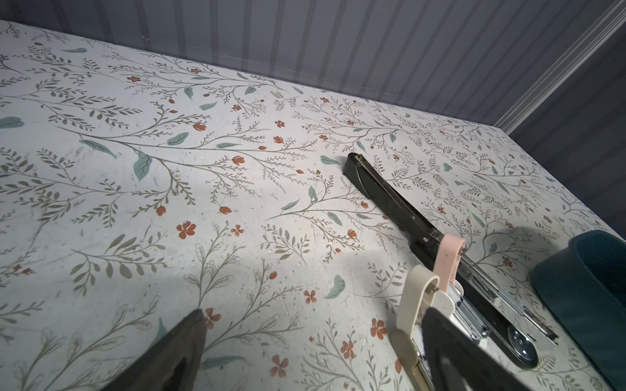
fingertips to the long black stapler seen at 494,315 under 10 centimeters? Answer yes or no.
=> no
